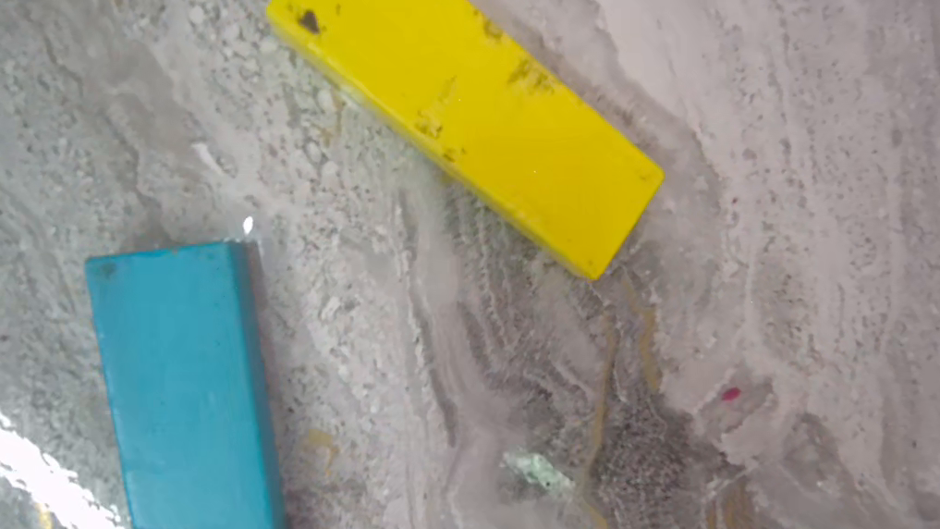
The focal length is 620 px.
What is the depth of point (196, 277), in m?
0.129
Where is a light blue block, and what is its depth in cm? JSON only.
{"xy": [177, 296], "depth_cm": 12.9}
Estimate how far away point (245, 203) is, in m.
0.143
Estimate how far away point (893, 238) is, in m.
0.170
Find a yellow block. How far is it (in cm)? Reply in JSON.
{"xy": [374, 18], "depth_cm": 13.0}
